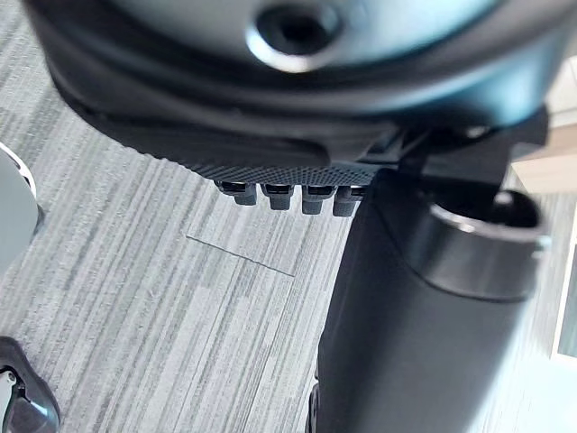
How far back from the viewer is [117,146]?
553 mm

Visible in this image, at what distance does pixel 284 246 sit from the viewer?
79.6 centimetres

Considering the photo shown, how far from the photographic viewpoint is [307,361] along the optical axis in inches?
34.71

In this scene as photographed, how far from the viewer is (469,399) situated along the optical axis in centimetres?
4.9

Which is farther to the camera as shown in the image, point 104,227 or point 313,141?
point 104,227

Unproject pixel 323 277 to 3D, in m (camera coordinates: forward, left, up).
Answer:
(0.893, -0.079, -0.157)

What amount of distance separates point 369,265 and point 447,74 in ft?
0.111

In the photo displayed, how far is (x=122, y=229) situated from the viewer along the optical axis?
56.6cm

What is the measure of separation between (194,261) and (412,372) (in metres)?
0.660

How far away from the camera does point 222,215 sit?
680 millimetres

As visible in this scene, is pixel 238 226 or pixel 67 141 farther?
pixel 238 226

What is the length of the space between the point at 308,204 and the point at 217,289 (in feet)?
1.998

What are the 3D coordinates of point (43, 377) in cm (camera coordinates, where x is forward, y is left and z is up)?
(50.7, 49.1, -28.3)

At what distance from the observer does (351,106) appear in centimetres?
4.4

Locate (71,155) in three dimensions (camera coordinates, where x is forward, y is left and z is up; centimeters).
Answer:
(51.8, 44.0, 14.4)

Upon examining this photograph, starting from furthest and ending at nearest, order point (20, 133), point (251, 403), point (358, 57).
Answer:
1. point (251, 403)
2. point (20, 133)
3. point (358, 57)

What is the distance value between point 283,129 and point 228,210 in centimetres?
66.6

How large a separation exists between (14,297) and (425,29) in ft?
2.336

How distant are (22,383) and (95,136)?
479mm

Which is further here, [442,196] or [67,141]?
[67,141]

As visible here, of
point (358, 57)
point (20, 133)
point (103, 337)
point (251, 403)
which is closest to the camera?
point (358, 57)

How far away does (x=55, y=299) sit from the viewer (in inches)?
20.26

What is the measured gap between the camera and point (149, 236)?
0.593m
